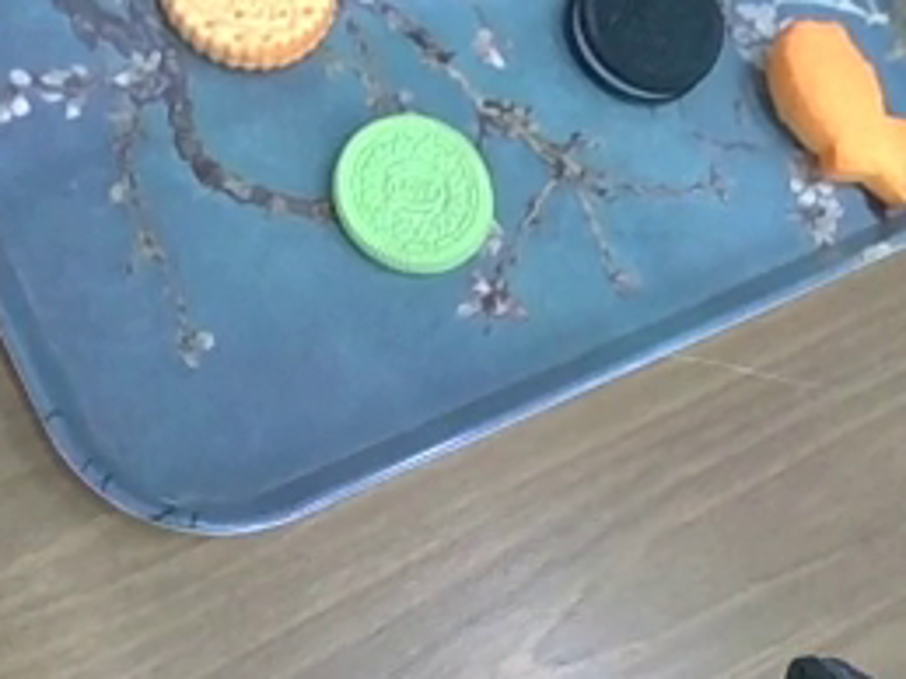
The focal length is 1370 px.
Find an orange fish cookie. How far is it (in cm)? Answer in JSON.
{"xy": [827, 89], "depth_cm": 40.3}
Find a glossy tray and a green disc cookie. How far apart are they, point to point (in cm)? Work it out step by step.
Glossy tray: pixel (222, 365), depth ≈ 36.0 cm
Green disc cookie: pixel (414, 201), depth ≈ 37.2 cm
Difference in the image plane ≈ 6.9 cm
Depth difference = 37.2 - 36.0 = 1.2 cm
Distance = √(difference in the image plane² + depth difference²) = √(6.9² + 1.2²) = 7.0 cm
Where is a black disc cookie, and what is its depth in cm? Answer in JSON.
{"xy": [641, 8], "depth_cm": 39.9}
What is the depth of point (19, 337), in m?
0.336
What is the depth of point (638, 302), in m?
0.392
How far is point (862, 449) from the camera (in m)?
0.405
